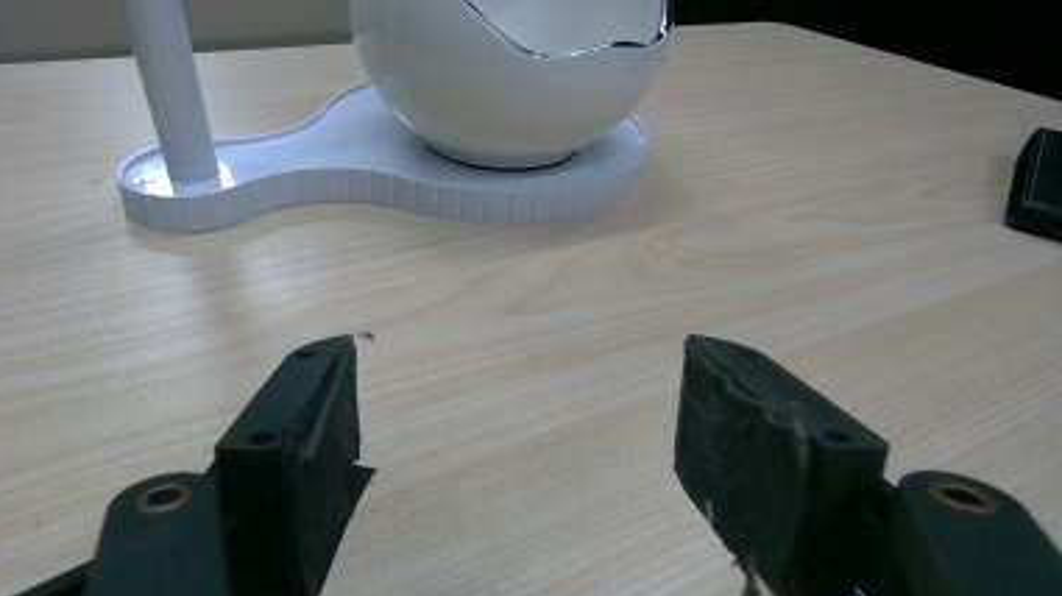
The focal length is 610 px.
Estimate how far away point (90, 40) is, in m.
1.34
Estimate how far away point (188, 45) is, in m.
0.23
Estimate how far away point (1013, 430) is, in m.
0.18
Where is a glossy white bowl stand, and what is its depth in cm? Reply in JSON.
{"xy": [199, 185], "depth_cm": 24.2}
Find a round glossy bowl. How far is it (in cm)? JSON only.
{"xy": [508, 76], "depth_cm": 22.0}
